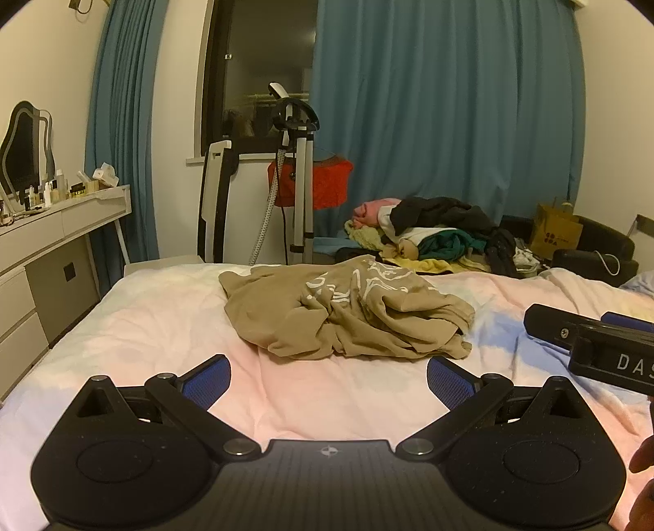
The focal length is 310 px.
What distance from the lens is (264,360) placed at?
354 mm

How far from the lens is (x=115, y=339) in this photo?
340 millimetres

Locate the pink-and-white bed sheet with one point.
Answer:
(164,323)

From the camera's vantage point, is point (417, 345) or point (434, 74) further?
point (434, 74)

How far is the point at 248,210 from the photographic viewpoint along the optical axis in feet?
5.234

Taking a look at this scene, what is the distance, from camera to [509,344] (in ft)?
1.352

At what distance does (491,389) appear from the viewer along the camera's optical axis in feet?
0.268

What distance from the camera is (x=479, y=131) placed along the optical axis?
1304mm

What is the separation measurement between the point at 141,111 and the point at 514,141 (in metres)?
2.119

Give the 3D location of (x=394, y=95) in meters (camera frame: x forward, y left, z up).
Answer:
(1.297, -0.329, 0.963)

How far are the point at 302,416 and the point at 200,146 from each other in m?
1.689

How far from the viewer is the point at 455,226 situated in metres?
1.153

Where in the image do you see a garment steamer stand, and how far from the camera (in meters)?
[300,184], 0.986 meters

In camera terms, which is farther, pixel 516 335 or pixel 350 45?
pixel 350 45

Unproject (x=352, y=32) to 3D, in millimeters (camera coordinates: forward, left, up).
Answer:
(1128, -116, 1280)

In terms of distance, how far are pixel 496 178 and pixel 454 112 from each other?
0.418 metres

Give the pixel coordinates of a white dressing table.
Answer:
(61, 221)

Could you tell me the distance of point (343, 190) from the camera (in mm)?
1156

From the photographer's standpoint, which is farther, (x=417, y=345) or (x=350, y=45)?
(x=350, y=45)

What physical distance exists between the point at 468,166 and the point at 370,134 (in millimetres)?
551
